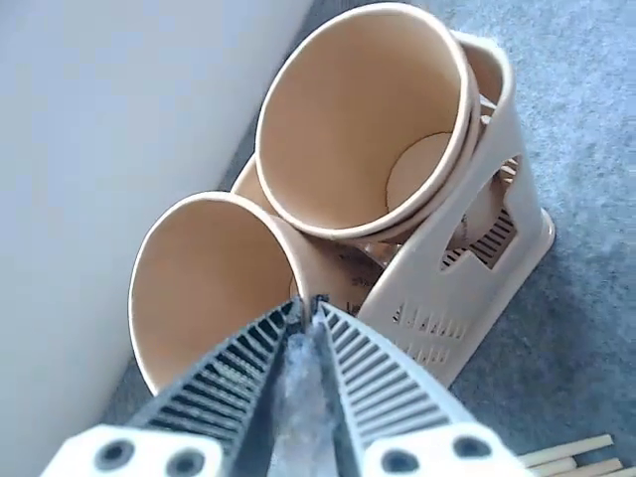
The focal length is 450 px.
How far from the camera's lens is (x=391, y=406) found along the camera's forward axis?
8.8cm

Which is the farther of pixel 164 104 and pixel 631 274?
pixel 164 104

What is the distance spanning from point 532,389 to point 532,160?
0.134 metres

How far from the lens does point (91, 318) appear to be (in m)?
0.402

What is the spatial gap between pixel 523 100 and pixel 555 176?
0.058 meters

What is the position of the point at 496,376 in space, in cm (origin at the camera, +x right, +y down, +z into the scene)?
(10.0, 7.7, 25.2)

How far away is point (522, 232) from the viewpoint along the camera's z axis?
0.723 ft

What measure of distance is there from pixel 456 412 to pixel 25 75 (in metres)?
0.344

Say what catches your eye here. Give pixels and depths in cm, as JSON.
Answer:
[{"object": "basket", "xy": [467, 309], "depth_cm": 22.7}]

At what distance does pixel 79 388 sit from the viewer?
16.45 inches

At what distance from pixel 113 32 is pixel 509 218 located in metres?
0.305

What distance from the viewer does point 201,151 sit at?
16.49 inches

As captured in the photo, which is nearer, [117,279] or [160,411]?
[160,411]

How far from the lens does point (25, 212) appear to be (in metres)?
0.334

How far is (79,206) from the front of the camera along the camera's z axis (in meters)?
0.361

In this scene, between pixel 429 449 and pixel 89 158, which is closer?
pixel 429 449

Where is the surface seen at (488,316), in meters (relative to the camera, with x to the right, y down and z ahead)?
(0.097, 0.045, 0.256)

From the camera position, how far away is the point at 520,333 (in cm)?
25.1
